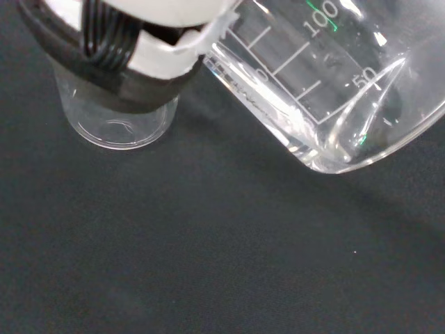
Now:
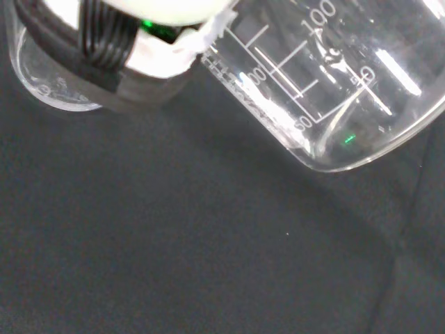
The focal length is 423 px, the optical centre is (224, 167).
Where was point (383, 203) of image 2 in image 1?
out of view
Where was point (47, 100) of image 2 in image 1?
[99, 142]
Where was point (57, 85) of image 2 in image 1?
[109, 127]
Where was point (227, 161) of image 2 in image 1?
[278, 182]
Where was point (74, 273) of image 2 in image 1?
[136, 307]
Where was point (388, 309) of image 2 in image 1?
out of view
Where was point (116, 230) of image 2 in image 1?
[174, 261]
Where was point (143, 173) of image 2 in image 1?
[195, 202]
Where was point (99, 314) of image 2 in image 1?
out of view
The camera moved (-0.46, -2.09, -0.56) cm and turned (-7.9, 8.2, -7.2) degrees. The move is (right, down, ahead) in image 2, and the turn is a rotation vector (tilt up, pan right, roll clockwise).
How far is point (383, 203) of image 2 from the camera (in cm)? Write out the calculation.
In image 1: out of view, so can't triangulate
Estimated depth ≈ 30.8 cm
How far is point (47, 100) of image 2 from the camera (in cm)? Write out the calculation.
In image 1: (99, 142)
Lens distortion: small
Without the rotation = (99, 142) rotated by (7.9, -8.2, 7.2) degrees = (35, 59)
Parallax in y = 59 - 100 = -41 px
Pixels from centre = 59 - 167 = -108 px
Depth = (focal length * move down - pixels from centre * move ahead) / parallax = (423 * (-2.09) - (-108) * (-0.56)) / (-41) = (-884.07 - 60.48) / (-41) = -944.55 / (-41) = 23.0 cm
